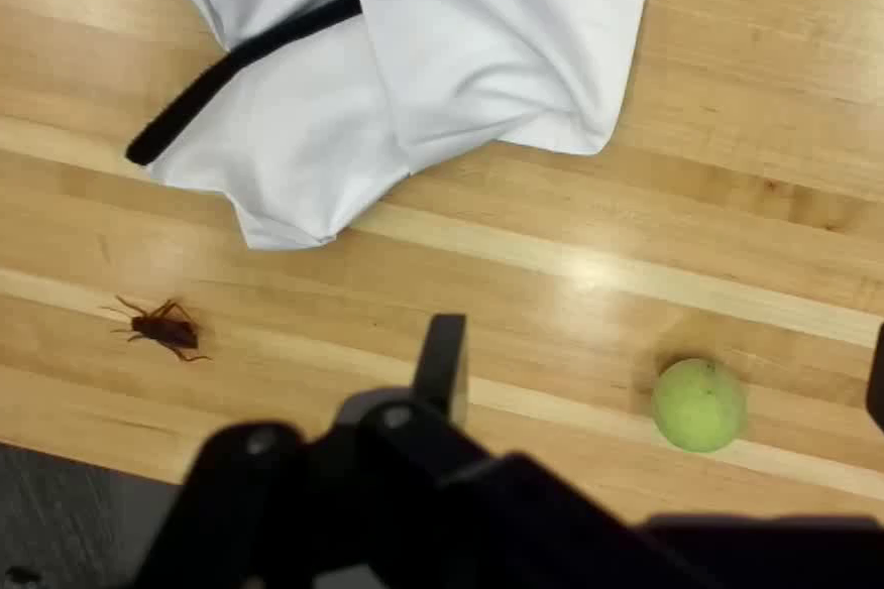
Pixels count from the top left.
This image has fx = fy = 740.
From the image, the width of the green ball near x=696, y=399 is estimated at 2.4 inches.
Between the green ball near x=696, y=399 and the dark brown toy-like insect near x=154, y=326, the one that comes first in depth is the green ball.
